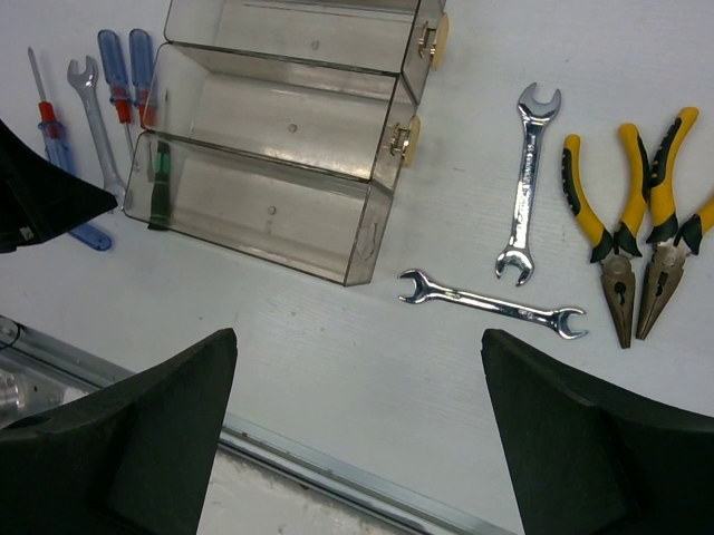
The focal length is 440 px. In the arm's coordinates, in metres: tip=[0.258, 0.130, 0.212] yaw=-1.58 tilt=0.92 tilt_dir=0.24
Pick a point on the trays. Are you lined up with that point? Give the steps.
Trays: pixel (268, 201)
Spot straight below the gripper: (444, 308)
Offset right in the picture: about -0.161 m
Offset up in the picture: about 0.099 m
Picture right, in the arm's axes = (cos(yaw), sin(yaw)) = (cos(-1.58), sin(-1.58)) = (-0.009, -1.000)
Picture up, in the arm's axes = (-sin(yaw), cos(yaw)) = (1.000, -0.009)
Move = offset right * picture right + offset up * picture up = -0.161 * (-0.009, -1.000) + 0.099 * (1.000, -0.009) = (0.100, 0.160) m
Target = tip + move = (0.258, 0.130) + (0.100, 0.160) = (0.358, 0.290) m
Length of the move = sqrt(0.100^2 + 0.160^2) = 0.189 m
Lined up (within 0.02 m)? 0.189 >= 0.02, so no
